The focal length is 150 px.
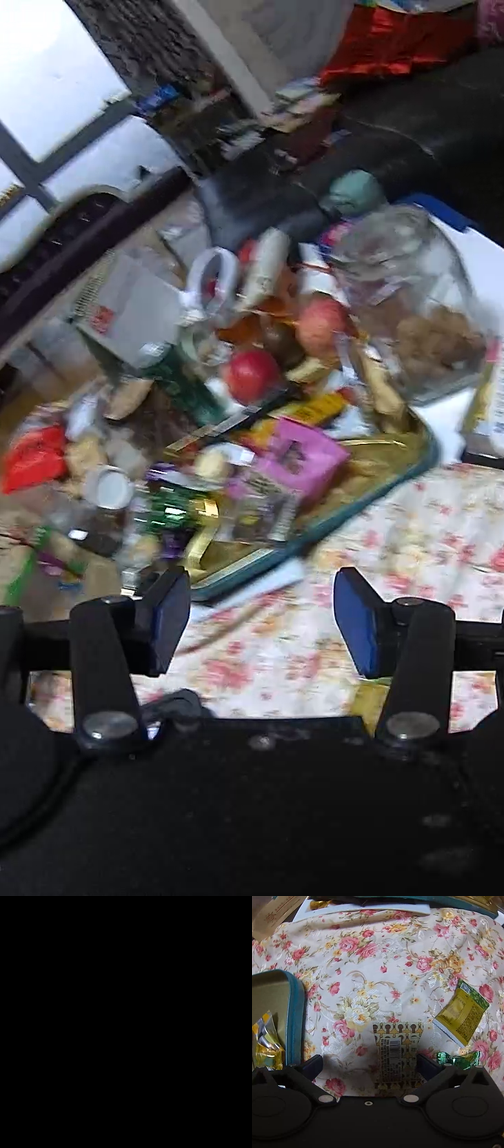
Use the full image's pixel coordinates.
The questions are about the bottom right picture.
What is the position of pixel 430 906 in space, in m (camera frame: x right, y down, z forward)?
(0.083, -0.176, 0.158)

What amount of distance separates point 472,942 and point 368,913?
15.7 centimetres

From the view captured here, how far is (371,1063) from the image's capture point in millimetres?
154

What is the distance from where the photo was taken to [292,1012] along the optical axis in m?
0.138

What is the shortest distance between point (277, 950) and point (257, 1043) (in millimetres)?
153

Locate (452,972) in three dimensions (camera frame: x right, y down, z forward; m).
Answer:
(0.095, -0.062, 0.159)

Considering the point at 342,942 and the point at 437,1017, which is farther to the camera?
the point at 342,942

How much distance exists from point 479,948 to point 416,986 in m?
0.130

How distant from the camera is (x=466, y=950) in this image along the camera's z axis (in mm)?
158

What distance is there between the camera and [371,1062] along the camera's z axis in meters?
0.154

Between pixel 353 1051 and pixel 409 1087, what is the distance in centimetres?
7.6

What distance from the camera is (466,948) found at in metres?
0.158

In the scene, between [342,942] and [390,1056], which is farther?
[342,942]

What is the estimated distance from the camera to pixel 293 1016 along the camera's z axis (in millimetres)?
139

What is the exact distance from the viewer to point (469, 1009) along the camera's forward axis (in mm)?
141

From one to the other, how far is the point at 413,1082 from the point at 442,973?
0.134 metres

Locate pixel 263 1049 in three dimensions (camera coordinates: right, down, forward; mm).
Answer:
(-144, 35, 138)

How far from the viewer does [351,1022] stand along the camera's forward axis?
16.1 cm

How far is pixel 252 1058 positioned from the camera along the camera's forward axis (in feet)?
0.539

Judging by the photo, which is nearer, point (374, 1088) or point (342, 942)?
point (374, 1088)
